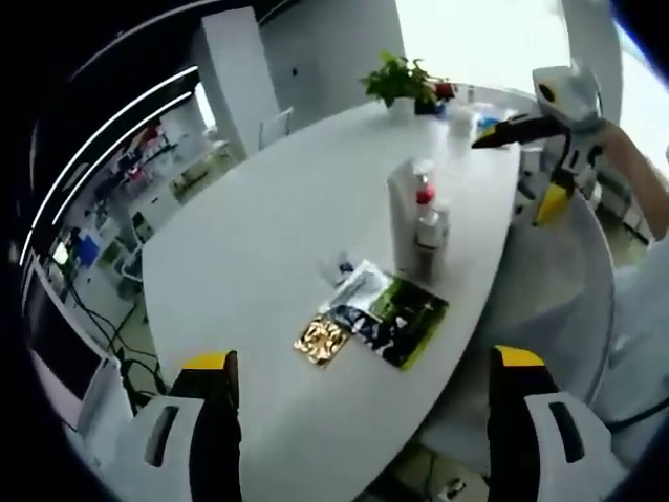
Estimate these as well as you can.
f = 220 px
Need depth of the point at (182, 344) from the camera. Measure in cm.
34.5 cm
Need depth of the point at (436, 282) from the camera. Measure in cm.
31.0 cm
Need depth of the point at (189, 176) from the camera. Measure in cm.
343.8 cm
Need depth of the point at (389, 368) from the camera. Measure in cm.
24.5 cm
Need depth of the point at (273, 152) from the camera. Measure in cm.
99.0 cm
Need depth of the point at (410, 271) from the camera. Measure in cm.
30.5 cm
